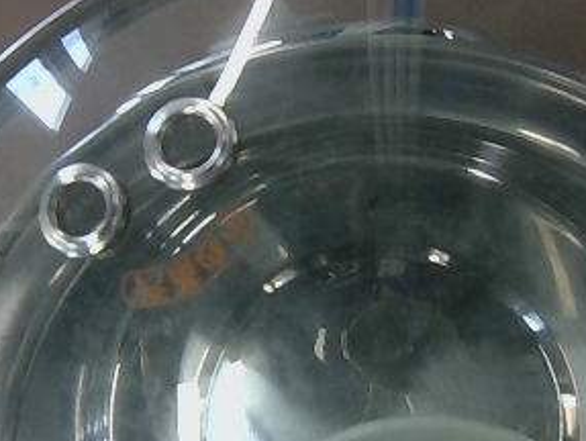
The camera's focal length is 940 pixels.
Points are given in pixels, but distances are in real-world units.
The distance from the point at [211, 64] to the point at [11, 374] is 8.9 centimeters.
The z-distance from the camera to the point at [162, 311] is 26.5 centimeters.
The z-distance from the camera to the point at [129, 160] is 22.5 centimeters.
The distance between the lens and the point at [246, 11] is 21.2 centimeters.
